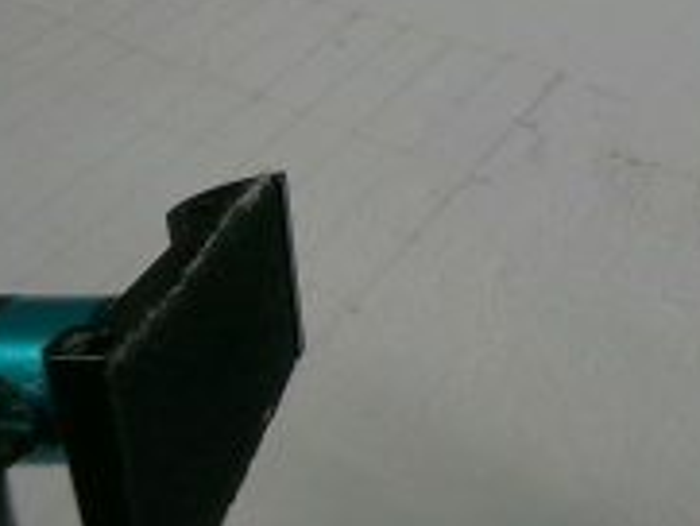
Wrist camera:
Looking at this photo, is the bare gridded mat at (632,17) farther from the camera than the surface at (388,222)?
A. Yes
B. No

A. Yes

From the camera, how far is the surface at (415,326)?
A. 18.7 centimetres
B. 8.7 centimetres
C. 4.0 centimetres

A. 18.7 centimetres

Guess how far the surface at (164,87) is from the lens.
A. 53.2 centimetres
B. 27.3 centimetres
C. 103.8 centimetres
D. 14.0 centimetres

B. 27.3 centimetres

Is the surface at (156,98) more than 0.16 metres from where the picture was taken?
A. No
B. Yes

B. Yes

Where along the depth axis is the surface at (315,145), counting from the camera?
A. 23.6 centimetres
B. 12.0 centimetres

A. 23.6 centimetres

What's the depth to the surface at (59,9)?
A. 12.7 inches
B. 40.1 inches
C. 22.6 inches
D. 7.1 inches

A. 12.7 inches

